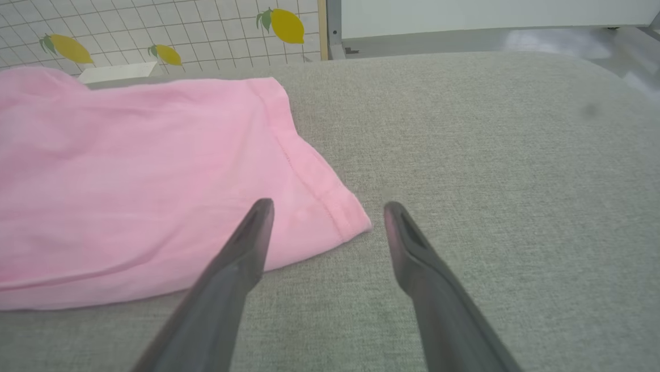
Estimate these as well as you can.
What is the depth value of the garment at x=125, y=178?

6.3 inches.

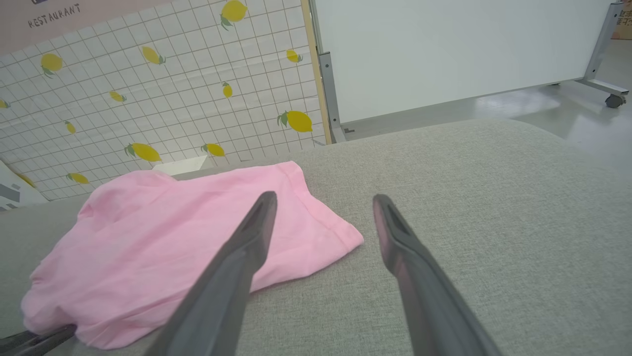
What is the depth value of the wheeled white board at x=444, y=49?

35.3 inches.

